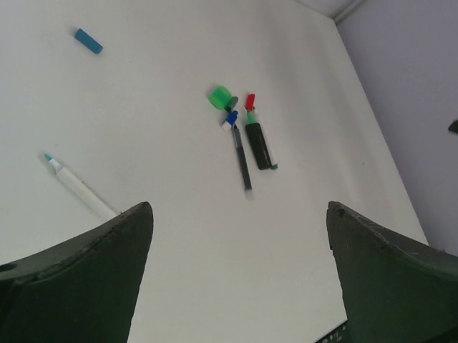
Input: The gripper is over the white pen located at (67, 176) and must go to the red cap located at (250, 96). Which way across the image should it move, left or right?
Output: Right
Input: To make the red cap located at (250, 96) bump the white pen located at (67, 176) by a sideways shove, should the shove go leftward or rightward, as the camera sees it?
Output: Leftward
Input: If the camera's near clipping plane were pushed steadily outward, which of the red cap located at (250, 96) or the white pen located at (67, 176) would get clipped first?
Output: The white pen
